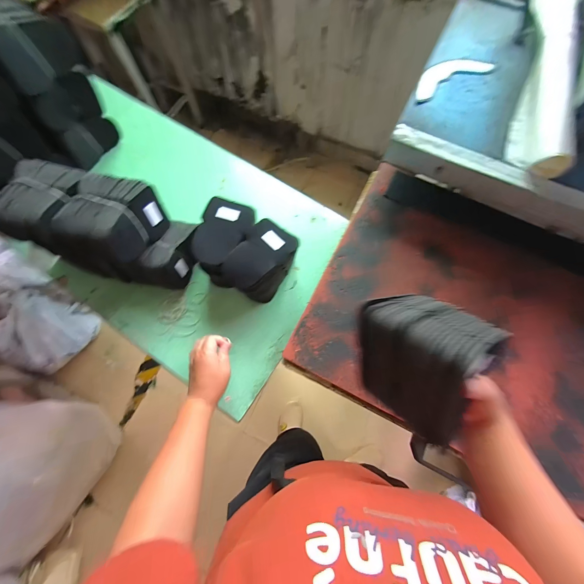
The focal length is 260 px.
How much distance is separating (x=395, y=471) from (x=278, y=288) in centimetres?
95.6

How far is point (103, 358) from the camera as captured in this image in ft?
4.080

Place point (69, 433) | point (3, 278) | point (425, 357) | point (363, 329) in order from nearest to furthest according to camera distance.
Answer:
1. point (425, 357)
2. point (363, 329)
3. point (69, 433)
4. point (3, 278)

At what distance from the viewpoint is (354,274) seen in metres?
0.522

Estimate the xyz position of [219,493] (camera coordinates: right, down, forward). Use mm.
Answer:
(-289, 805, 1023)

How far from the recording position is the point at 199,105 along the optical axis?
4.901ft

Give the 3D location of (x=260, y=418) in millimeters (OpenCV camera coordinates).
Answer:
(-151, 600, 1211)

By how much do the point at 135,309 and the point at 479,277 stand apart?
0.736 m

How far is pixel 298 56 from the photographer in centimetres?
116.3

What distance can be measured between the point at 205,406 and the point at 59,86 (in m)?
0.727

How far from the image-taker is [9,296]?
44.45 inches

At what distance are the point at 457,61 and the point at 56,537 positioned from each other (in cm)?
196.6

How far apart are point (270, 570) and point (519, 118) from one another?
72.0 centimetres

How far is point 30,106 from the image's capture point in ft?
1.674

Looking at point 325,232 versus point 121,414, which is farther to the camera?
point 121,414

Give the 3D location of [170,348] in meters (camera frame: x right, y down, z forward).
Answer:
(-0.270, 0.126, 0.568)

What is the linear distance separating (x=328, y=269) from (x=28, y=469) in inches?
45.57

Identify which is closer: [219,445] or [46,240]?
[46,240]

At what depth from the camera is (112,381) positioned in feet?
4.095

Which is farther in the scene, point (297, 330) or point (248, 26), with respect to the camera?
point (248, 26)

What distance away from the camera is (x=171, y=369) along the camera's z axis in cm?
55.5

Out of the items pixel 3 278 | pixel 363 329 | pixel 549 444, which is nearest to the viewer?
pixel 363 329

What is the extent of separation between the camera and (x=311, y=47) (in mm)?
1121
